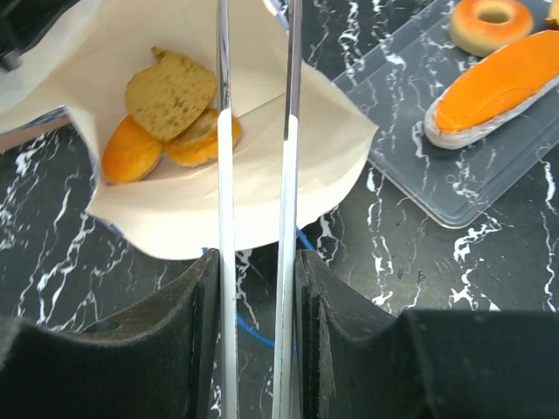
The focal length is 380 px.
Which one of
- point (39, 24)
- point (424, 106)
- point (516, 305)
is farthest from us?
point (424, 106)

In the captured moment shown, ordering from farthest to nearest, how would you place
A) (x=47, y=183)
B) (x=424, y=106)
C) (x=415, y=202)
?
(x=47, y=183) > (x=424, y=106) > (x=415, y=202)

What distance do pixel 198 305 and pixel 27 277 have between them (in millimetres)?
502

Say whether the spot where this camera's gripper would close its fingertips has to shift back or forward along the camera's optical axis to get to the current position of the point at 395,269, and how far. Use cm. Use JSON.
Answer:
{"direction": "forward", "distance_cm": 26.6}

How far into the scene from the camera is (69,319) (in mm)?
451

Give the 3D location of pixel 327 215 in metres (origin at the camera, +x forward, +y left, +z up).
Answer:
(0.451, -0.057, -0.007)

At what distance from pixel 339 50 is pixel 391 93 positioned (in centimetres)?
10.5

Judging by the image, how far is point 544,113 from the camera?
0.454m

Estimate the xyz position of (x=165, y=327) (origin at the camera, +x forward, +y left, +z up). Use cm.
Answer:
(7.3, 2.2, -2.3)

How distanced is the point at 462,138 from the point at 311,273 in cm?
37.5

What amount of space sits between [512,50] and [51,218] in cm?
61.7

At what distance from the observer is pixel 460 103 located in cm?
41.9

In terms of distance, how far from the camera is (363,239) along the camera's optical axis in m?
0.433

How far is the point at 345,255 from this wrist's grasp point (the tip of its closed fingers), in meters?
0.294

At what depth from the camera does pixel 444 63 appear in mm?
503

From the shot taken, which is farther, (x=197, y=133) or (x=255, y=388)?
(x=197, y=133)

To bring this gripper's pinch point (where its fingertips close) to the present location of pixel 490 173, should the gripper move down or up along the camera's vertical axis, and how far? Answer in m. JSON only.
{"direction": "up", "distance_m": 0.061}

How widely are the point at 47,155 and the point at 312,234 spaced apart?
0.405 meters

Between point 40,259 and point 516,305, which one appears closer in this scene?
point 516,305

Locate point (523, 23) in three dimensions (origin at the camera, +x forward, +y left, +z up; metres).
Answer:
(0.461, -0.299, 0.229)

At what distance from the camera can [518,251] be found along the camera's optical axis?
40.1 centimetres

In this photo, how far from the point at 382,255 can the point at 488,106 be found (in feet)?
0.662

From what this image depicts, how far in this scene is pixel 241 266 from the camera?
443 millimetres

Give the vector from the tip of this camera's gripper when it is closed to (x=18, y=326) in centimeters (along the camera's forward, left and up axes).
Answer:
(-11.6, 1.5, 0.8)

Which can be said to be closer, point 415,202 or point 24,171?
point 415,202

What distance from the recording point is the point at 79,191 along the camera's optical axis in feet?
1.698

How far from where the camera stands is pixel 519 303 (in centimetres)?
38.3
